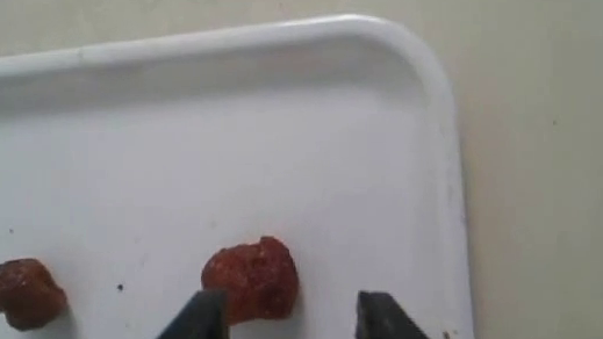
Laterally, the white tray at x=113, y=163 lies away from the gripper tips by 6.2 centimetres to the left.
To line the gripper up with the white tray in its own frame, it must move 0.9 centimetres up.
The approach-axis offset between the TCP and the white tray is 8.5 centimetres.
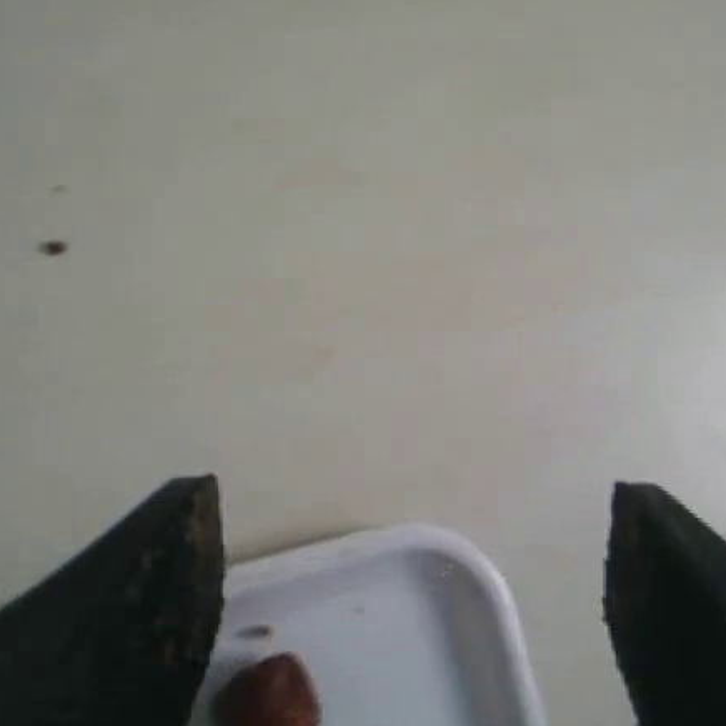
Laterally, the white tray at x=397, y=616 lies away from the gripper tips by 0.7 centimetres to the left.
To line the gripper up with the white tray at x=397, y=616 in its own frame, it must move 8.5 centimetres down.
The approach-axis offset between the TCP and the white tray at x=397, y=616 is 8.4 centimetres.
